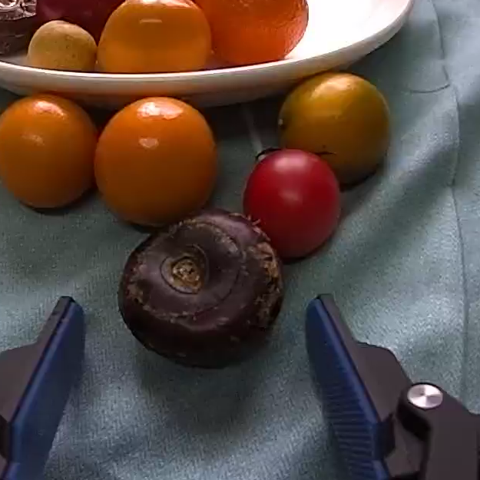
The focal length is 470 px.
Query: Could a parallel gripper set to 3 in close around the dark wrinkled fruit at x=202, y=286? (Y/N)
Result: Y.
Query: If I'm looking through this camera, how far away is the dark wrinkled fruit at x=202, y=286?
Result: About 4.6 in.
